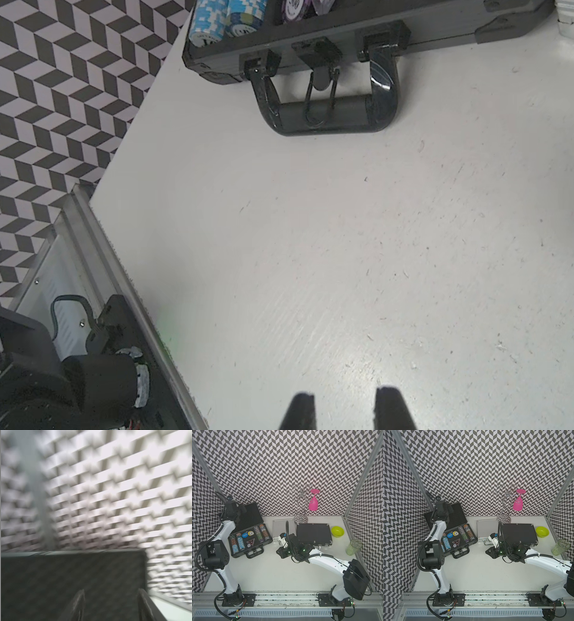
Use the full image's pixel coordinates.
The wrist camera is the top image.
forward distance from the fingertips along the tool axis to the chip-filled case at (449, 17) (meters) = 0.216
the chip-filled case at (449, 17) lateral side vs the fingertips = right
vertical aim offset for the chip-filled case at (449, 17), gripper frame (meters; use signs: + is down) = -0.057
